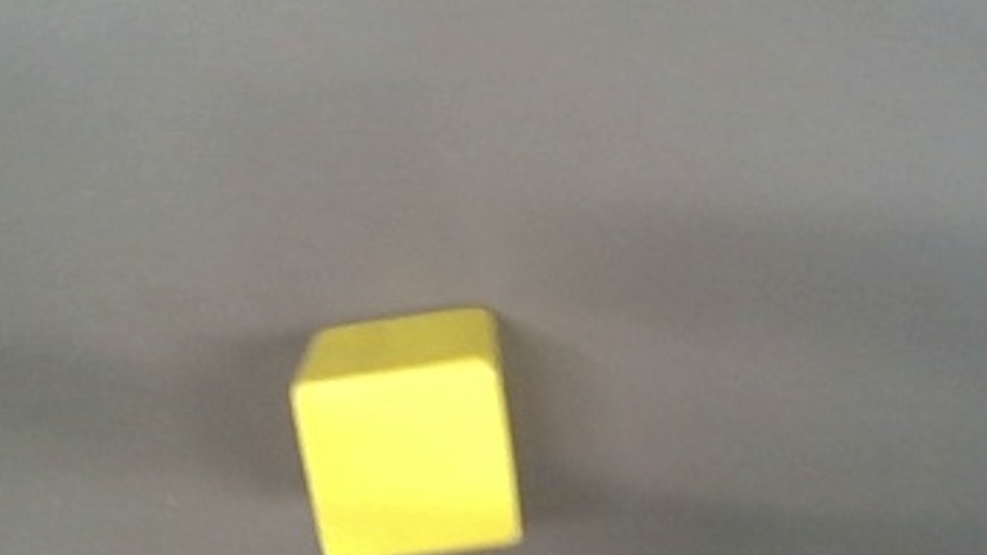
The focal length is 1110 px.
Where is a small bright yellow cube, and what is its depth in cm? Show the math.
Location: (399, 396)
Endpoints: (301, 450), (508, 424)
Span in the image = √((508 - 301)² + (450 - 424)²) = 209 px
Actual span ≈ 5.1 cm
Distance = focal length × actual span / span in the image = 1110 × 5.1 / 209 = 27.1 cm
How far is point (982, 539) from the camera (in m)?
0.322
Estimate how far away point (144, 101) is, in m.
0.296
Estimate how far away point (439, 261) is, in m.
0.305
